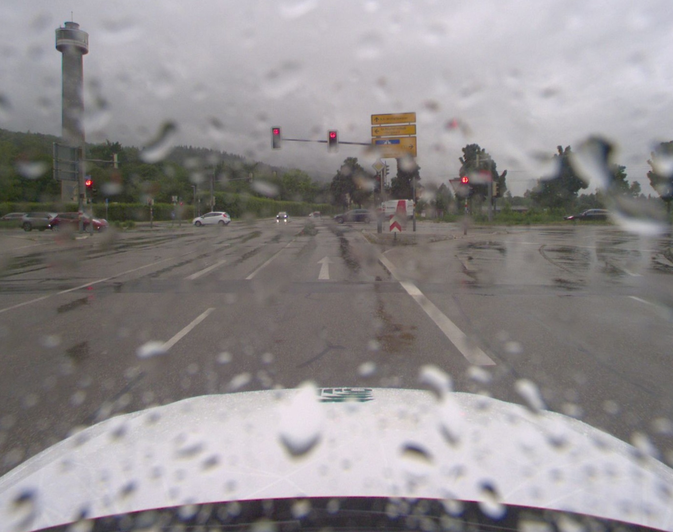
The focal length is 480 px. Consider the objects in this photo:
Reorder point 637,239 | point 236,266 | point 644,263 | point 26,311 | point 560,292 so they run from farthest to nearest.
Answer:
point 637,239
point 644,263
point 236,266
point 560,292
point 26,311

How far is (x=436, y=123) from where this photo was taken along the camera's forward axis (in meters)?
26.6

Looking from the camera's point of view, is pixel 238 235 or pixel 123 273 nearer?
pixel 123 273

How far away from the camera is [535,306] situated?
761 centimetres

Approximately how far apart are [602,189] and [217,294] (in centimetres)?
7410

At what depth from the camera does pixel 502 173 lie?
57.7 m

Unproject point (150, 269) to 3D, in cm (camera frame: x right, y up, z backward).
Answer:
(-483, -5, -1225)

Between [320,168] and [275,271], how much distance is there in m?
17.1

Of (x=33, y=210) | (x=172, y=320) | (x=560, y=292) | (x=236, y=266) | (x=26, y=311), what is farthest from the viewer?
(x=33, y=210)

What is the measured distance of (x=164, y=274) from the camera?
11219 mm

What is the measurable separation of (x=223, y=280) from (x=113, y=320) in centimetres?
346

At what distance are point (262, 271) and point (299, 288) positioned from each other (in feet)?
8.96

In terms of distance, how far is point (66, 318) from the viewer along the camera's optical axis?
6659 millimetres

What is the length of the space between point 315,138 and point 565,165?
39.5 metres

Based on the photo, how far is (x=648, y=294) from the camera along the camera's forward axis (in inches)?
355

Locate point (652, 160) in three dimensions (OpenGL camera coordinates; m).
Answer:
(37.02, 12.35, -55.54)

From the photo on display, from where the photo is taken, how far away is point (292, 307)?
748 cm

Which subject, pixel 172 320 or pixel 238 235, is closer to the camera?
pixel 172 320

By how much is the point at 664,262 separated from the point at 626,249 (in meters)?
4.91

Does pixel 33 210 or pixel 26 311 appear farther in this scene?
pixel 33 210

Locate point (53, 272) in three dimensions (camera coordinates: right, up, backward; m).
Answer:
(-7.27, -0.14, -12.14)

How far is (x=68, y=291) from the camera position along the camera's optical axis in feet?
29.5

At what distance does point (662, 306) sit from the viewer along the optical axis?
7.72 meters
